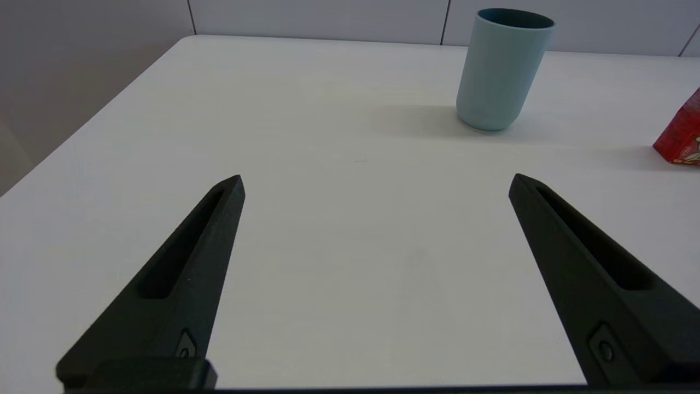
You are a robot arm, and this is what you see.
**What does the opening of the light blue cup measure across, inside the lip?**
roughly 6.8 cm

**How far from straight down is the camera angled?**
roughly 49°

